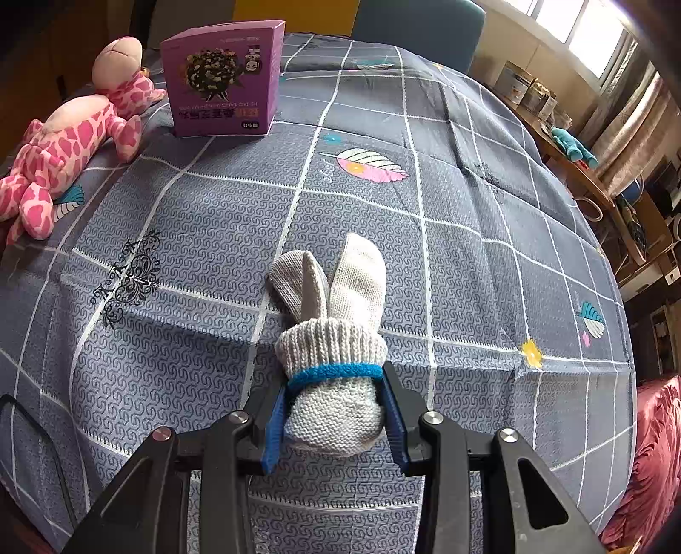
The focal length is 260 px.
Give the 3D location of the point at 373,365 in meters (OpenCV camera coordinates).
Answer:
(0.015, 0.027, 0.101)

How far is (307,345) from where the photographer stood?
100 mm

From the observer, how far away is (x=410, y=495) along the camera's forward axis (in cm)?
10.9

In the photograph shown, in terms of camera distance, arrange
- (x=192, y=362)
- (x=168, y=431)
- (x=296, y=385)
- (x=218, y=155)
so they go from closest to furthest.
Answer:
1. (x=168, y=431)
2. (x=296, y=385)
3. (x=192, y=362)
4. (x=218, y=155)

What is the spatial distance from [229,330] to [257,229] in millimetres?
72

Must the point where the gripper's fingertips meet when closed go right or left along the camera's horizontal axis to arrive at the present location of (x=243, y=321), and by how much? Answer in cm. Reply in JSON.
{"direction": "left", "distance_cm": 5.2}

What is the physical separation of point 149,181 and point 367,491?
266 millimetres

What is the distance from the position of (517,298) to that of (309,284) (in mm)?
180

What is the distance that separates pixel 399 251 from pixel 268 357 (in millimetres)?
115

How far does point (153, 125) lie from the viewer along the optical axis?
0.611 ft

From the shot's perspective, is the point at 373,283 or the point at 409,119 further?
the point at 409,119

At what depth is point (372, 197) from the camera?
0.201 meters

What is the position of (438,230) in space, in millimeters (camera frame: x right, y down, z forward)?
(86, -55, 199)

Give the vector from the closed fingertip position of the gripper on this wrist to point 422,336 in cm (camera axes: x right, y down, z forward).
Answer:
(5.4, -1.3, 2.7)

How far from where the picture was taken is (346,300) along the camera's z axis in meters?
0.119

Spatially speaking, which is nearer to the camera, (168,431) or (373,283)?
(168,431)

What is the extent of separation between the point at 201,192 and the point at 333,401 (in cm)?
17.8

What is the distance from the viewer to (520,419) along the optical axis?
0.137 m

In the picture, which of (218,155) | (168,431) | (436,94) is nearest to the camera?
(168,431)

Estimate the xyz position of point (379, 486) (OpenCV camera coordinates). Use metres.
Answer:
(0.024, 0.099, 0.110)

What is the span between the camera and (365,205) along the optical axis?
0.638 ft

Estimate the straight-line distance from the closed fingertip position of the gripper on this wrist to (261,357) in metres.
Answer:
0.040

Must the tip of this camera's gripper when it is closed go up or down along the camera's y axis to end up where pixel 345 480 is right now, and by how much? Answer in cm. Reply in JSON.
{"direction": "down", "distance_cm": 5.6}

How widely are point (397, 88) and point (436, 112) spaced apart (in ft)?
0.249

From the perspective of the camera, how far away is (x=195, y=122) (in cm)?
18.7

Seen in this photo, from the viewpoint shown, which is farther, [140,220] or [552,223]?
[552,223]

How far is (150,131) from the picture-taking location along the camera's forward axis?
18.1 cm
